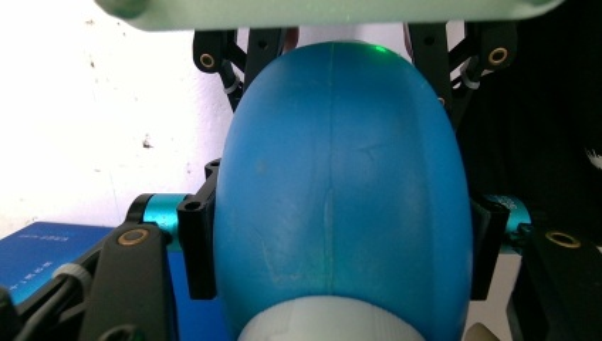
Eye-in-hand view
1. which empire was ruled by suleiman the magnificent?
the ottoman empire
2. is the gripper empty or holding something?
it's holding something.
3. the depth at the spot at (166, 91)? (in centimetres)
Around 25.4 cm.
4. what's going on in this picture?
a black robotic gripper has a smooth, rounded blue object with a white end between its jaws, with a pale green edge at the top and something flat and blue off to the left.
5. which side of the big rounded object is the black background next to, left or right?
right
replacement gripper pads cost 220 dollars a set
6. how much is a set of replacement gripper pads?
a set costs 220 dollars.
